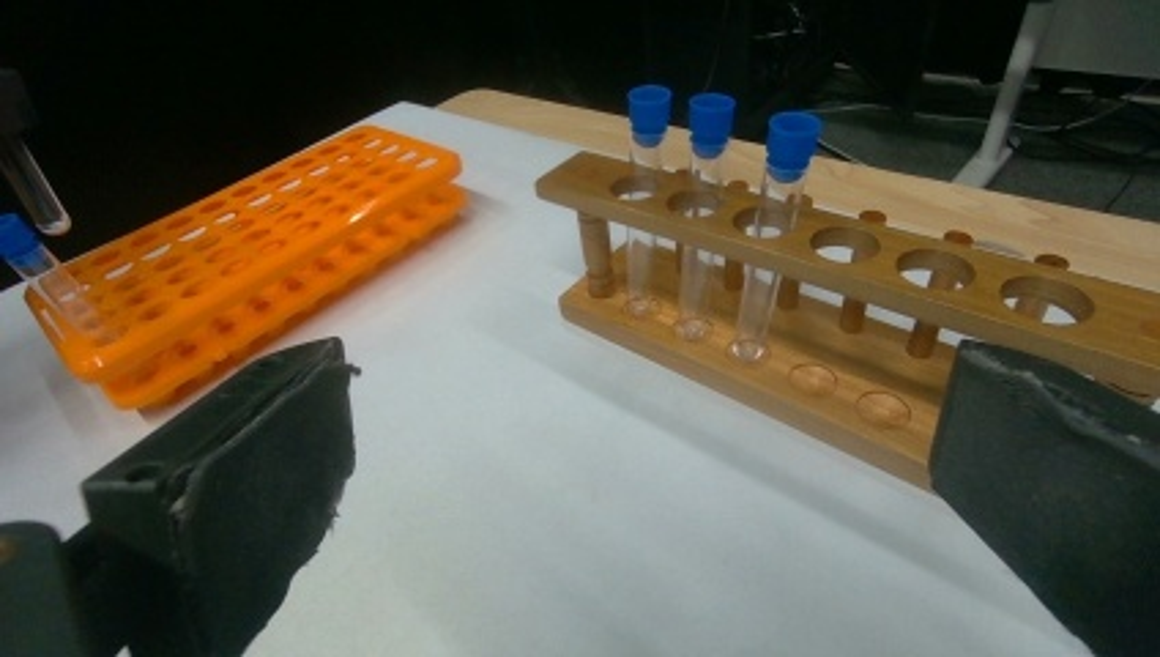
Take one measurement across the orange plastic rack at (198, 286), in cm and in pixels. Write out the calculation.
Physical size ≈ 23.6 cm
Edge pixels: (64, 359), (458, 161)
Apparent size = √((458 − 64)² + (359 − 161)²) = 441 px
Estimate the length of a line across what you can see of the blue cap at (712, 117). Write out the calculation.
Physical size ≈ 2.4 cm
Edge pixels: (712, 94), (712, 157)
Apparent size = 157 − 94 = 63 px
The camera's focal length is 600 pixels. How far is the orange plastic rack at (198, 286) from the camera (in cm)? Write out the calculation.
Depth = focal length × physical size ÷ apparent size = 600 × 23.6 ÷ 441 = 32.1 cm
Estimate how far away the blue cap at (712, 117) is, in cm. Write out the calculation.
Depth = focal length × physical size ÷ apparent size = 600 × 2.4 ÷ 63 = 22.9 cm
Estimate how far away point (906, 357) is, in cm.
25.6
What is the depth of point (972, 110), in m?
1.72
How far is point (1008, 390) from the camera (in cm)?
7.1
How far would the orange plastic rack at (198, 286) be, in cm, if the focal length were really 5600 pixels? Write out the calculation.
Depth = focal length × physical size ÷ apparent size = 5600 × 23.6 ÷ 441 = 299.7 cm
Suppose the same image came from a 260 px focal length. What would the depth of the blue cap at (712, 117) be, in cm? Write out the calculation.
Depth = focal length × physical size ÷ apparent size = 260 × 2.4 ÷ 63 = 9.9 cm
